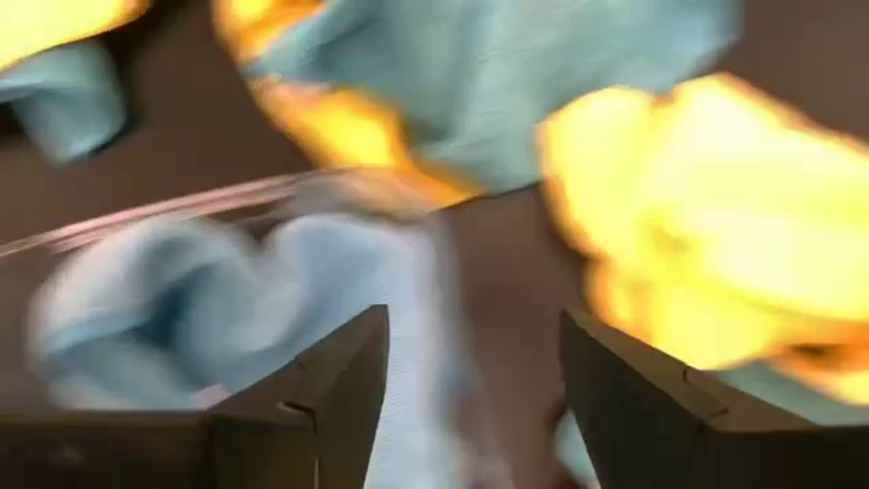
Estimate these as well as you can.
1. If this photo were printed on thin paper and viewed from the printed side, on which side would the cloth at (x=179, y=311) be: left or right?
left
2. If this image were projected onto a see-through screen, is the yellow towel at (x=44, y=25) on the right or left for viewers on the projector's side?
left
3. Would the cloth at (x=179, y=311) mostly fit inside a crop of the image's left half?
yes
